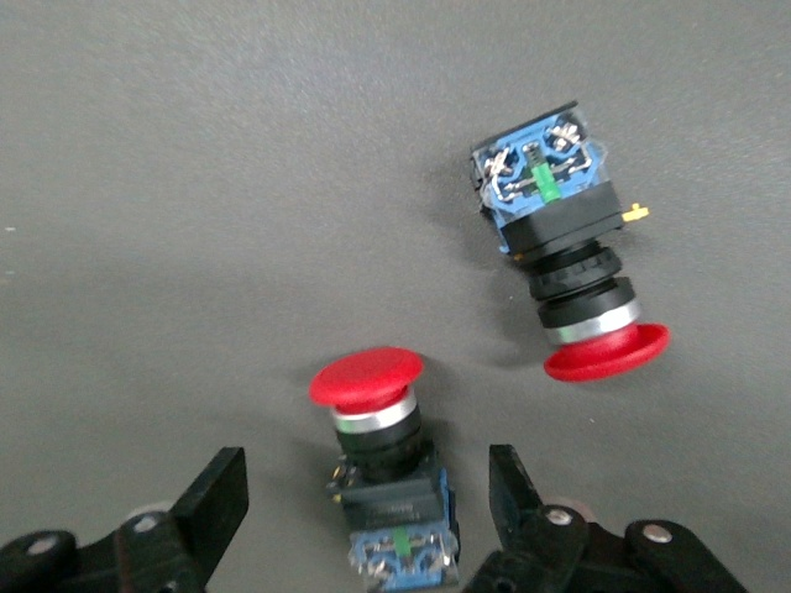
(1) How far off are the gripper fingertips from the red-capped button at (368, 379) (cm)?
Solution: 3.8
